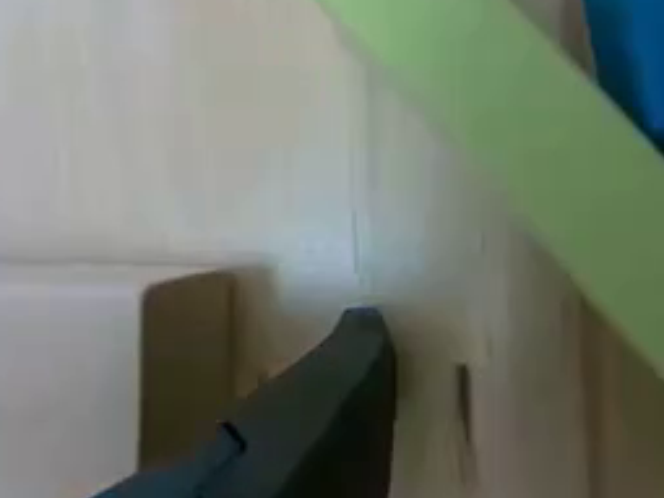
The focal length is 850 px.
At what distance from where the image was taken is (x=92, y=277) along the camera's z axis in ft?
0.29

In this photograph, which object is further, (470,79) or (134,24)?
(134,24)

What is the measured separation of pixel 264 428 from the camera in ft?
0.25

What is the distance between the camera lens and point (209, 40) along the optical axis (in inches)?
4.24

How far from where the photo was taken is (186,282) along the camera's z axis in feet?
0.30

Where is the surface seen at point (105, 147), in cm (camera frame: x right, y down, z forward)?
(-2.7, -1.3, 11.0)

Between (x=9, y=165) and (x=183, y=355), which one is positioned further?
(x=9, y=165)

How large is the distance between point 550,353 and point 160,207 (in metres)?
0.05

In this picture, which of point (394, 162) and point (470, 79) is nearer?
point (470, 79)

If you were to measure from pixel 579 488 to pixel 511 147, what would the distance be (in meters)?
0.05

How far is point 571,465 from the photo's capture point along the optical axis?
0.336 feet

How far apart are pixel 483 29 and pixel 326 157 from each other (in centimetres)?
3.4

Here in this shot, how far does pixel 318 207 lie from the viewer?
106 mm

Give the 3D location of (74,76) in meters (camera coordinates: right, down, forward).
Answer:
(-0.031, -0.022, 0.111)

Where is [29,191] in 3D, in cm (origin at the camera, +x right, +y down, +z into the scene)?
(-3.7, -0.7, 11.2)

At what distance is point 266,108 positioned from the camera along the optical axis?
0.11 metres

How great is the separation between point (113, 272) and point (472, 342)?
42mm

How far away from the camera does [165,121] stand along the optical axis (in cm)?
10.9

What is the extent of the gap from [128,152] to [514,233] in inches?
1.93

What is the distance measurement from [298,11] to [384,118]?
17mm

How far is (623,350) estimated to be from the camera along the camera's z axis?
0.10 meters
